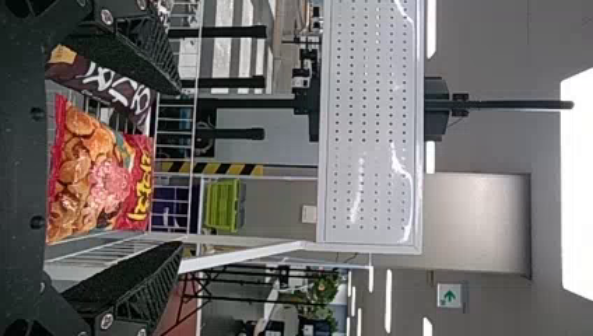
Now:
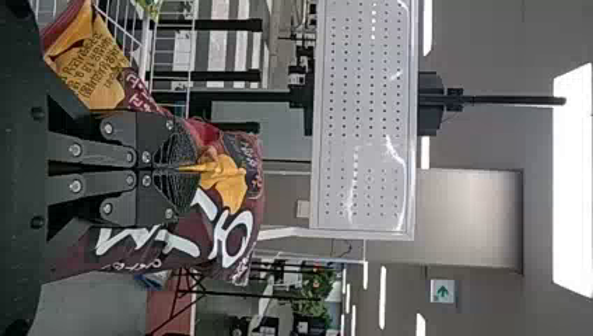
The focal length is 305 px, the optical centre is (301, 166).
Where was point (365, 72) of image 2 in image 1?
[371, 84]
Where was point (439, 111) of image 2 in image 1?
[445, 116]
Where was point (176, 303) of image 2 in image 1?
[182, 308]
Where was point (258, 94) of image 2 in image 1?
[262, 101]
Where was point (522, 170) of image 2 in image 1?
[529, 174]
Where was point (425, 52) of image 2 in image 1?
[430, 55]
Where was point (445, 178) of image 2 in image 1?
[451, 183]
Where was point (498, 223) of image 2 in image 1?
[505, 227]
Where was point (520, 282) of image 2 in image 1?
[529, 287]
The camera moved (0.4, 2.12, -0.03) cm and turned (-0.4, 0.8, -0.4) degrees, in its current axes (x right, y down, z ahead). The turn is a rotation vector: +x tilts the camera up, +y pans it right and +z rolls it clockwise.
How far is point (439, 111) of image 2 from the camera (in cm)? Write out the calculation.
Match in image 1: (445, 116)
Lens distortion: small
With the camera's turn undone = (445, 116) rotated by (0.4, -0.8, 0.4) degrees = (440, 115)
Shift in y = 115 − 111 = 4 px, too small to triangulate
Estimated depth ≈ 152.7 cm
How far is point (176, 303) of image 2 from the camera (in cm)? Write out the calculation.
Match in image 1: (182, 308)
Lens distortion: small
With the camera's turn undone = (182, 308) rotated by (0.4, -0.8, 0.4) degrees = (176, 305)
Shift in y = 305 − 303 = 2 px, too small to triangulate
Estimated depth ≈ 248.7 cm
